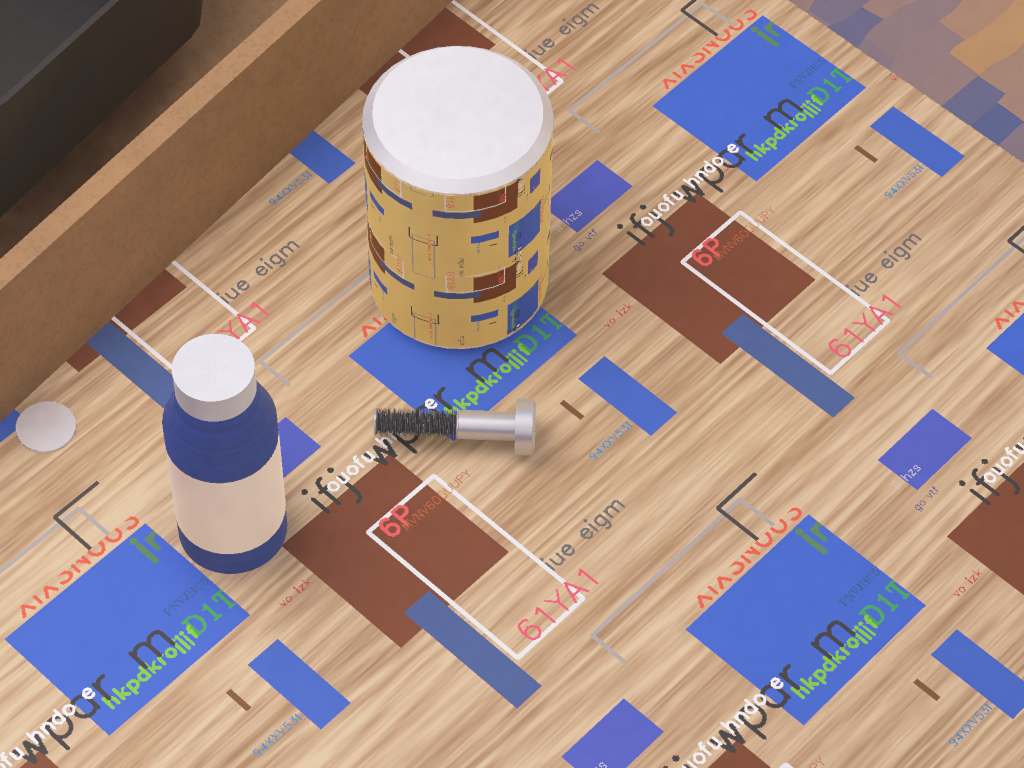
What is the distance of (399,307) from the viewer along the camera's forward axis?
122.8cm

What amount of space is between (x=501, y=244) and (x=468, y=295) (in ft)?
0.103

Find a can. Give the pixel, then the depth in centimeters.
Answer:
(458, 195), 115.4 centimeters

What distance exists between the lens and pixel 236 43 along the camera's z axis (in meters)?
1.330

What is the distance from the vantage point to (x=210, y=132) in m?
1.232

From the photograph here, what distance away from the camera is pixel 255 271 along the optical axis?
1263 millimetres

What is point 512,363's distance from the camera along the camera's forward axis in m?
1.238

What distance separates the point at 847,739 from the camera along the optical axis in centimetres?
114.1

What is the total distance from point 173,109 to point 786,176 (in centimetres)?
26.6

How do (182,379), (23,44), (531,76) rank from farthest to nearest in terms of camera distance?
(23,44), (531,76), (182,379)

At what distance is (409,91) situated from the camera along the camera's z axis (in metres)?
1.176

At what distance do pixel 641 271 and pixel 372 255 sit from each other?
0.118m

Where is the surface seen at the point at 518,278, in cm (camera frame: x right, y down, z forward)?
(0.3, -4.2, 121.2)

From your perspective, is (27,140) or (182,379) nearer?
(182,379)

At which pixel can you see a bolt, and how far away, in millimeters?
[466,424], 1201 millimeters

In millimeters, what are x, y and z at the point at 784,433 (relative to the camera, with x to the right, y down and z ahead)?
(110, 20, 1220)

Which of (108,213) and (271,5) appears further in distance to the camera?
(271,5)

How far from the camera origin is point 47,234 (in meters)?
1.179

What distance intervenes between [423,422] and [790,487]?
0.148 meters
